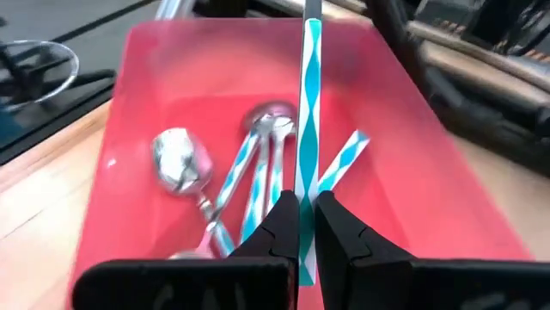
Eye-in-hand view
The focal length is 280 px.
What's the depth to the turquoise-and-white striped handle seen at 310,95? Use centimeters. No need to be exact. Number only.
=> 9
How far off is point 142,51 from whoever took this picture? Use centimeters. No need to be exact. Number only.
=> 20
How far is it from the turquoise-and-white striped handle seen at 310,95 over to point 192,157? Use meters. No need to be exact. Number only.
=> 0.12
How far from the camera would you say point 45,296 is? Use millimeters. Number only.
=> 152
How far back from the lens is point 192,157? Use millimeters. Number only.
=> 194
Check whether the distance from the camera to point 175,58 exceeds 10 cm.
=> Yep.
